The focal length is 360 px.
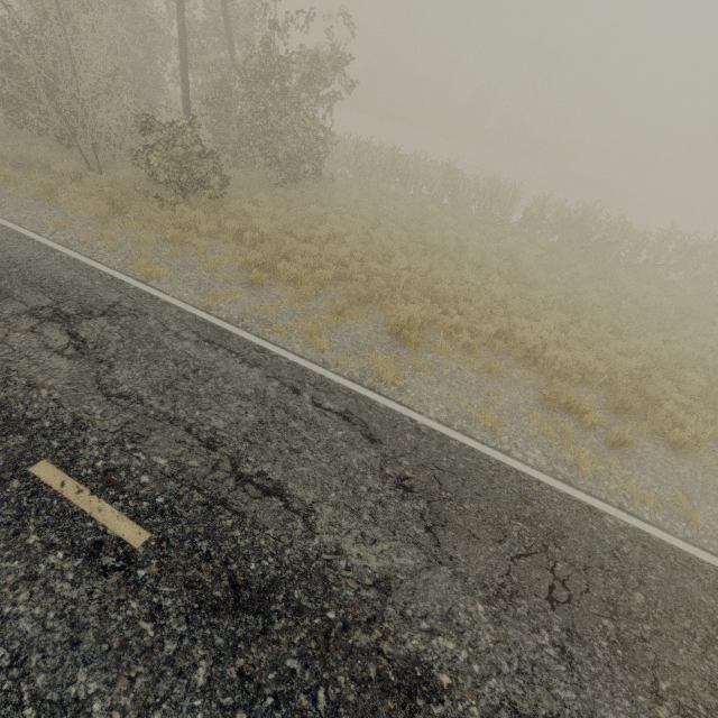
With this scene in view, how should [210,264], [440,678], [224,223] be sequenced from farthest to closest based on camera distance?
[224,223], [210,264], [440,678]

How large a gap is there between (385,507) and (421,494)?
22.8 inches

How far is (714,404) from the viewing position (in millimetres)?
7871

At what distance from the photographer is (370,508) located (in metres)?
4.61

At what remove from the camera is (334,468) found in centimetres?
498

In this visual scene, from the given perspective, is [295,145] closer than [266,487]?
No

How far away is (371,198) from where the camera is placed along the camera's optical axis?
16266 millimetres

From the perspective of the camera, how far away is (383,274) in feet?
32.9

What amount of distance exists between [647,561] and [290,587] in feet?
15.3

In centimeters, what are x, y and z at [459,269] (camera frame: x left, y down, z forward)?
(-324, -288, 1159)

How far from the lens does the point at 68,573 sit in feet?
11.6

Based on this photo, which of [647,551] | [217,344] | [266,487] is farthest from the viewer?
[217,344]

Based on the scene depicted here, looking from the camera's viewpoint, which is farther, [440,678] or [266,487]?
[266,487]

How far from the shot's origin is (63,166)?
11352mm

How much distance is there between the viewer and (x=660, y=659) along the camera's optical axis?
3.86 metres

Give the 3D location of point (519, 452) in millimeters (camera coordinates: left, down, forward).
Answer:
(-2719, 1582, 6062)

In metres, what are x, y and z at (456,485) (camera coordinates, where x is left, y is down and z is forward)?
(-1.39, 1.81, 5.14)

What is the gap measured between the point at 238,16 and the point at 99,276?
1362 centimetres

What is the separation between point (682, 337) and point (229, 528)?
41.7 ft

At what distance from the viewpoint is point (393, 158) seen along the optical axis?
1742cm

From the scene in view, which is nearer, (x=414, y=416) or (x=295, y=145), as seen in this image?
(x=414, y=416)
